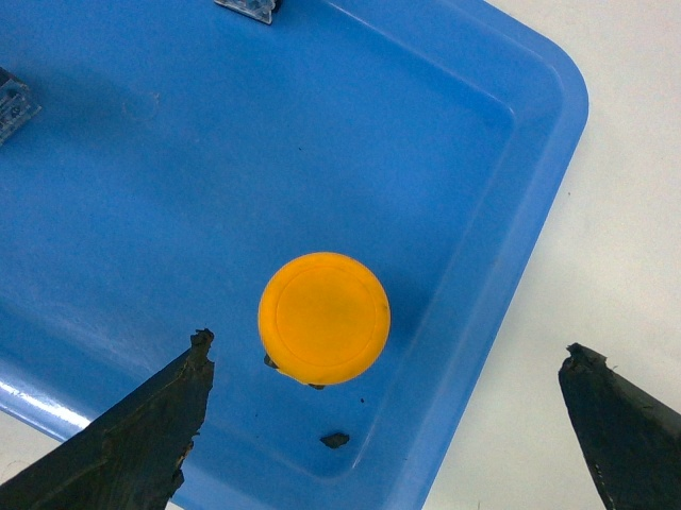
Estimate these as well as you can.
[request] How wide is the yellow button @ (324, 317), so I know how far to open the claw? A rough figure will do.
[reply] 4 cm
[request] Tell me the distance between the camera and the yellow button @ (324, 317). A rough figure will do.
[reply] 12 cm
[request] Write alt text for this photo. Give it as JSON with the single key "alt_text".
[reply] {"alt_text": "A round orange object in a blue tray on a pale surface, with dark gripper fingers at the lower edges"}
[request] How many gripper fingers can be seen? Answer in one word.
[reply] Two
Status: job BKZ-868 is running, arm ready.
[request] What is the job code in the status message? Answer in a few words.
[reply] BKZ-868
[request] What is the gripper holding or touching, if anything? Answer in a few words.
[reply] Nothing
